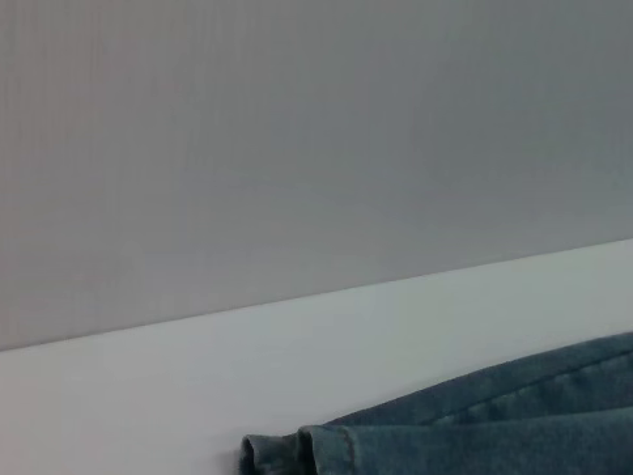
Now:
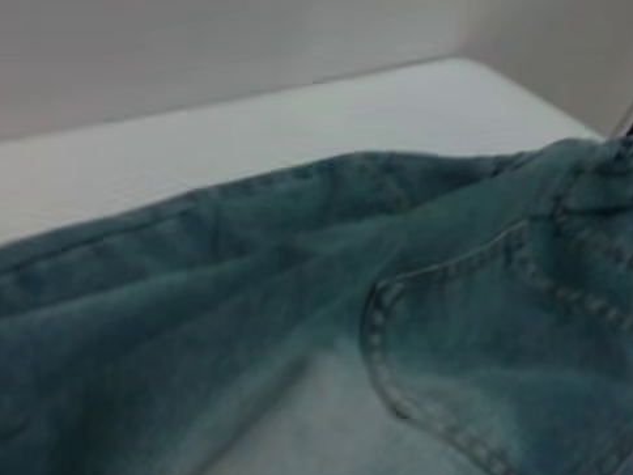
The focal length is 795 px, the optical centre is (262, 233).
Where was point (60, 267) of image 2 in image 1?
[605, 373]
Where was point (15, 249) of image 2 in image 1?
[565, 353]
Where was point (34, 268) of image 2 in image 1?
[585, 372]
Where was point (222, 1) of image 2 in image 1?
out of view
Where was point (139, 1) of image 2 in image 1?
out of view
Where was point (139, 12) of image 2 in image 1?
out of view
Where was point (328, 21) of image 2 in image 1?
out of view
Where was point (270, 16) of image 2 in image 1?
out of view
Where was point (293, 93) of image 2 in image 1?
out of view
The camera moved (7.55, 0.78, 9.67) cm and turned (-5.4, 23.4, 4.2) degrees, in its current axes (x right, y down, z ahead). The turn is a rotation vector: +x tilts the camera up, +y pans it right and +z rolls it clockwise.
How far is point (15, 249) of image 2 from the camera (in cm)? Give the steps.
In image 1: (565, 353)
Lens distortion: small
With the camera's turn undone = (565, 353) rotated by (5.4, -23.4, -4.2) degrees = (230, 262)
Disparity in x = 230 - 15 = 215 px
Pixels from centre = 230 - 262 = -32 px
Depth = (focal length × move right - pixels from centre × move ahead) / disparity = (795 × 7.55 - (-32) × 9.67) / 215 = (6002.25 - (-309.44)) / 215 = 6311.69 / 215 = 29.4 cm
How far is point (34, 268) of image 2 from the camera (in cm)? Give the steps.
In image 1: (585, 372)
Lens distortion: small
With the camera's turn undone = (585, 372) rotated by (5.4, -23.4, -4.2) degrees = (248, 277)
Disparity in x = 248 - 34 = 214 px
Pixels from centre = 248 - 262 = -14 px
Depth = (focal length × move right - pixels from centre × move ahead) / disparity = (795 × 7.55 - (-14) × 9.67) / 214 = (6002.25 - (-135.38)) / 214 = 6137.63 / 214 = 28.7 cm
